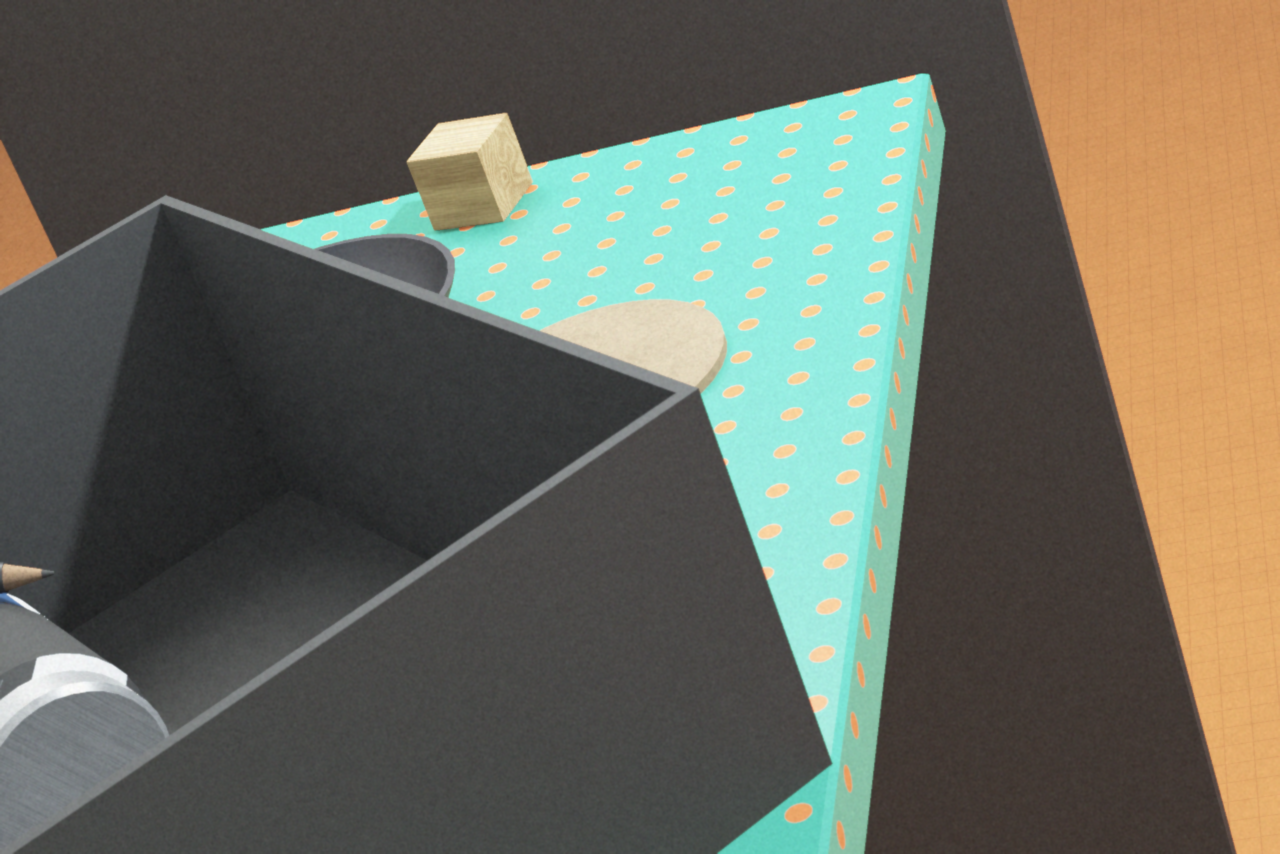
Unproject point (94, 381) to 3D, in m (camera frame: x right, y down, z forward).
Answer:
(-0.182, -0.015, 0.875)

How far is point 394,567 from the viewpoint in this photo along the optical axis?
0.858 m

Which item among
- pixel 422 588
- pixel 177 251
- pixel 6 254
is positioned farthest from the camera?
pixel 6 254

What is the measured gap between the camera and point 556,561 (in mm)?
630

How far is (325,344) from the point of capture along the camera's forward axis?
822 mm

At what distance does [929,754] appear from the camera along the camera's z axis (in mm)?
1517

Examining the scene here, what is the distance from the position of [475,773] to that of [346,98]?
2.520ft

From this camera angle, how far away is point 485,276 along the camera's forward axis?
1.039 metres

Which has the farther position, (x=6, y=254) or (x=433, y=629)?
(x=6, y=254)

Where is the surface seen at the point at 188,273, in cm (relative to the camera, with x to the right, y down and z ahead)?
(-15.2, -5.2, 88.6)

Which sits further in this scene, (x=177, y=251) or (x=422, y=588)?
(x=177, y=251)

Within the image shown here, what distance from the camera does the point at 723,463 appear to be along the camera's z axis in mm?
654

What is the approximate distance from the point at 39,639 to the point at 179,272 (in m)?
0.168

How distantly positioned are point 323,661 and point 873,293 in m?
0.373

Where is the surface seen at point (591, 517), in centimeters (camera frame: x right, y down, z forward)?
(-1.2, 2.2, 63.3)

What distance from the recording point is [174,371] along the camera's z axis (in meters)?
0.891

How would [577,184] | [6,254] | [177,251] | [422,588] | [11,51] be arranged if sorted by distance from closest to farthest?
[422,588] < [177,251] < [577,184] < [11,51] < [6,254]

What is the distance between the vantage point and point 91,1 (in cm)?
134.0

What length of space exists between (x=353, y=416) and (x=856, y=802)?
0.729ft

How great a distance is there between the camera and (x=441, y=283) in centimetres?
100.1

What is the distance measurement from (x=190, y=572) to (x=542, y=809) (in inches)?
11.40

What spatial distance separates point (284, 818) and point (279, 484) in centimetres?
33.4

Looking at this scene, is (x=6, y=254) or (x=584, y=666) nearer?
(x=584, y=666)
